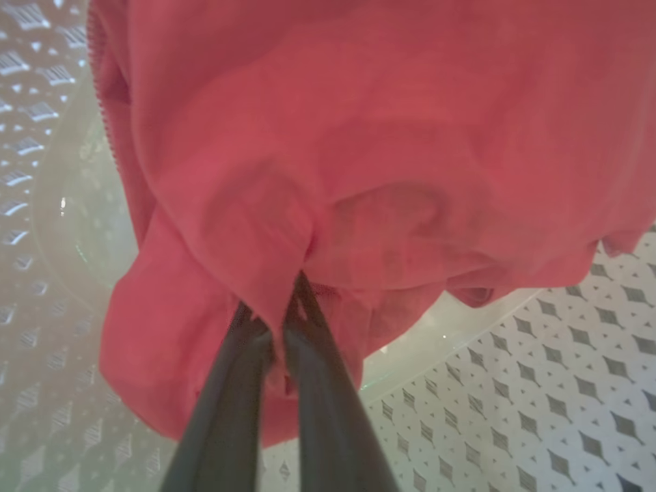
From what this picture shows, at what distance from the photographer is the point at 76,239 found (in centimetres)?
11.8

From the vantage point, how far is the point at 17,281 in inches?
4.05

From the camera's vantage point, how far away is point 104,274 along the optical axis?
0.13 m

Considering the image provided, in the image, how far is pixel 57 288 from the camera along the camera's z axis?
117mm

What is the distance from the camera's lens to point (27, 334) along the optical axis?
4.20 inches

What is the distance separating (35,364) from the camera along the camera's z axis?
108 mm

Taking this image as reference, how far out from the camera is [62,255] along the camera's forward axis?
0.12 metres

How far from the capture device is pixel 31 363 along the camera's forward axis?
0.351 ft
